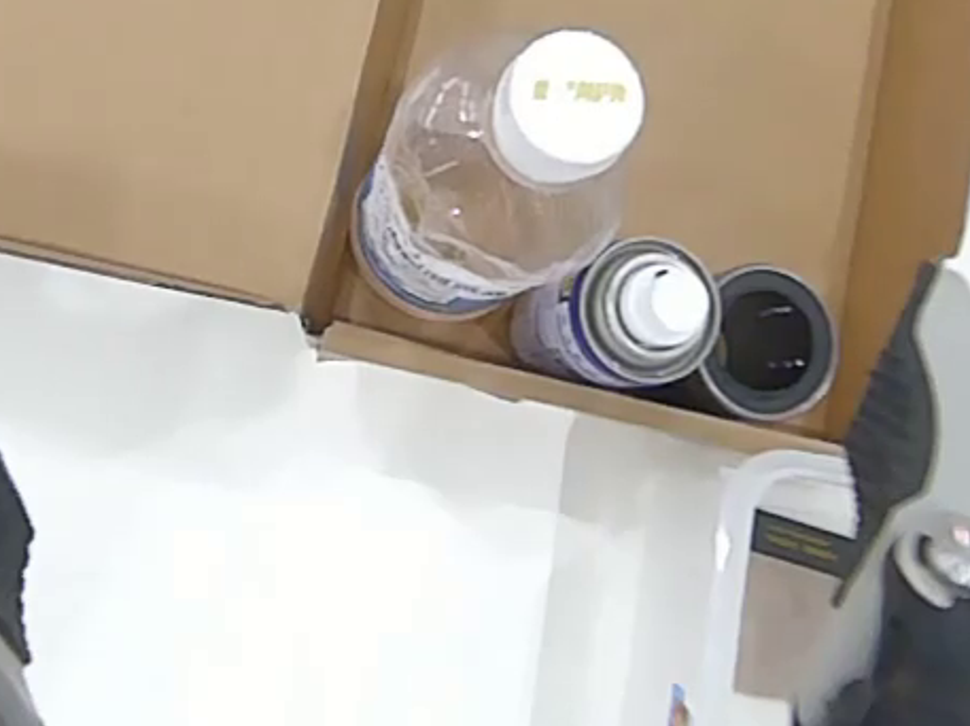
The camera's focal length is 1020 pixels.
Quick one: is the white cap at pixel 565,96 under 2 cm wide?
Answer:
nope
In terms of depth, which comes first from the camera: the white cap at pixel 565,96 or the spray can at pixel 631,321?
Answer:
the white cap
